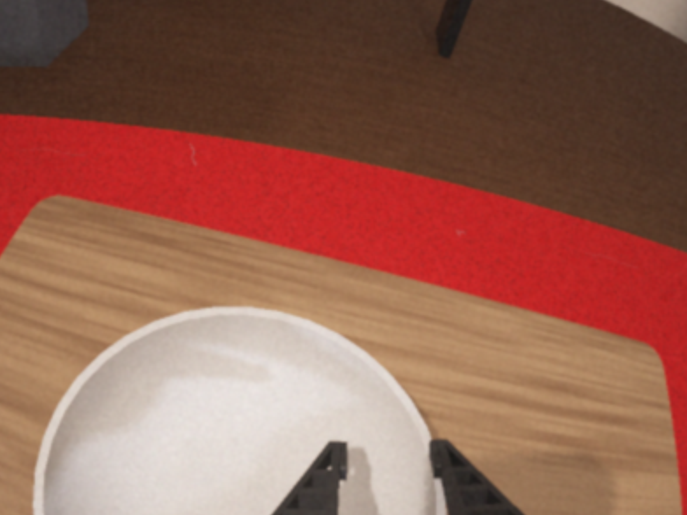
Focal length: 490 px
In the wrist view, how should the gripper be shifted to sit in line with the bowl at [221, 461]? Reply in plain English. Answer: For the TCP to aim directly at the bowl at [221, 461], the required in-plane correction is 5.7cm left and 1.4cm down.
tcp to the bowl at [221, 461] along the approach axis, how far
Reply in plain English. Answer: The fingertips would draw even with the bowl at [221, 461] after a forward move of 1.0cm.
How big is the gap between the gripper tips and the spot at pixel [35, 183]? Reply in plain English. Answer: The separation between the fingertips and the spot at pixel [35, 183] measures 22.1cm.
Sideways, where's the spot at pixel [516, 472] compared to the fingertips? Reply in plain English. Answer: Centering the tool tip on the spot at pixel [516, 472] calls for a sideways translation of 5.5cm right.
remaining gripper advance to the spot at pixel [516, 472]? Reply in plain English. Answer: The forward offset of the spot at pixel [516, 472] from the gripper's fingertips along the gripper's pointing direction is 3.0cm.
Measure how far the spot at pixel [516, 472] sits above or below the gripper's centerline in the wrist view. Reply in plain English. Answer: In the end effector frame, the vertical misalignment between the approach axis and the spot at pixel [516, 472] is 3.5cm down.
